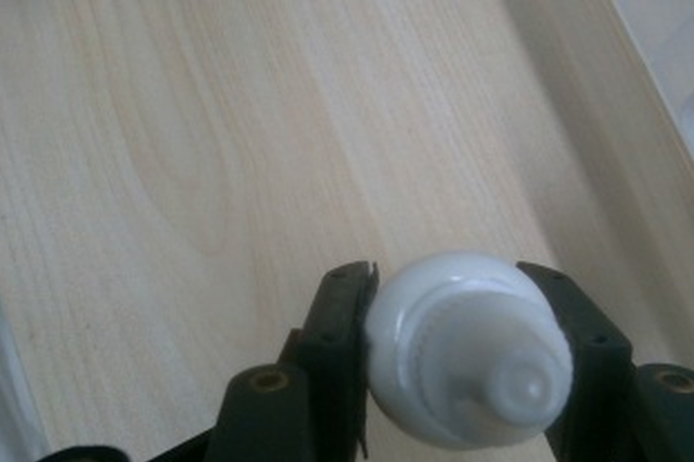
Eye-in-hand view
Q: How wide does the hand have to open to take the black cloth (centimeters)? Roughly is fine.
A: The camera can't see the black cloth from here.
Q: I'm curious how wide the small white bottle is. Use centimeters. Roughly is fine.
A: 3 centimeters
